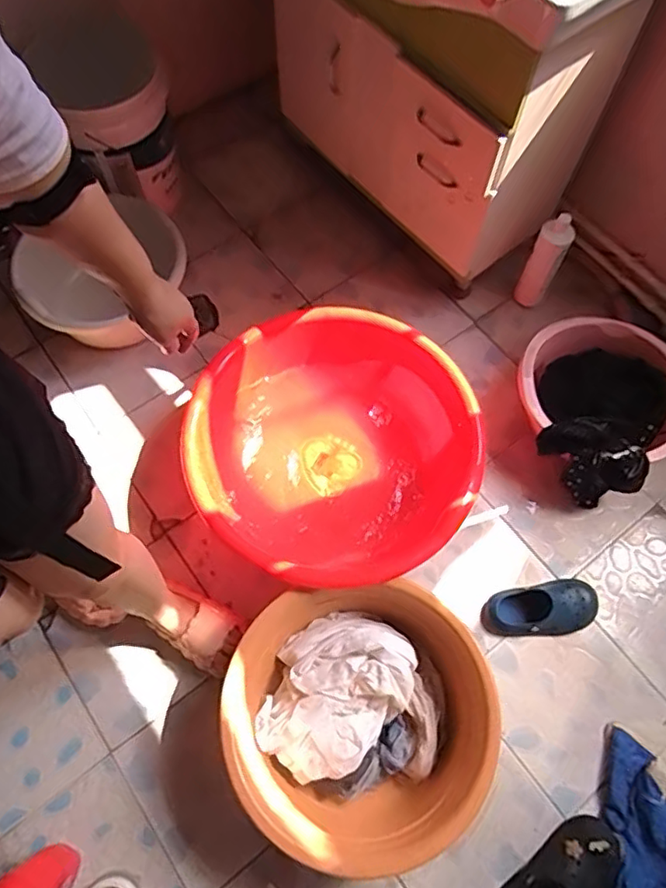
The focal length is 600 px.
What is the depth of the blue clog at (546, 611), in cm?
121.2
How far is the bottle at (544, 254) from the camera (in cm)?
144.1
